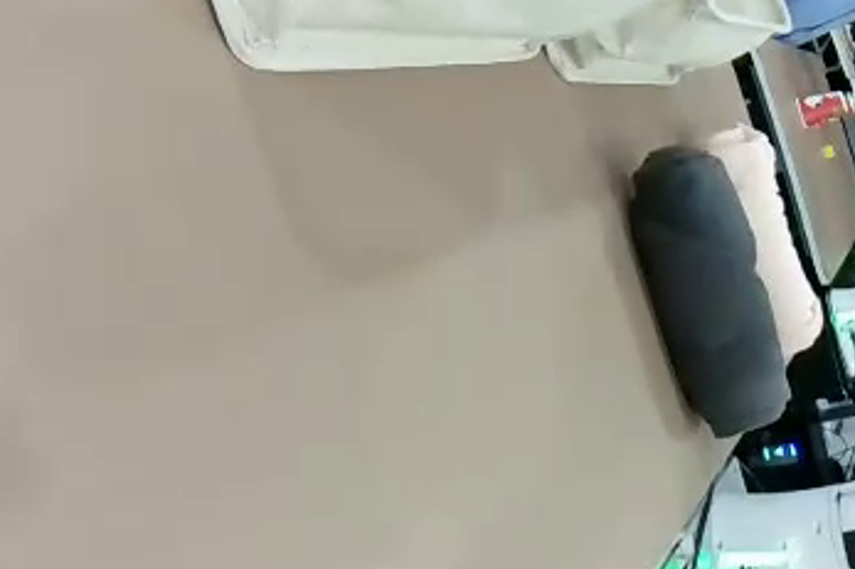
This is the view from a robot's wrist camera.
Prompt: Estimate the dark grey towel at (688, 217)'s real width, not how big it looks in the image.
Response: 7.8 centimetres.

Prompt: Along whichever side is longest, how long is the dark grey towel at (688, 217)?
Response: 21.0 centimetres.

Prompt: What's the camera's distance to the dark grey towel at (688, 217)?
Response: 60.2 centimetres.

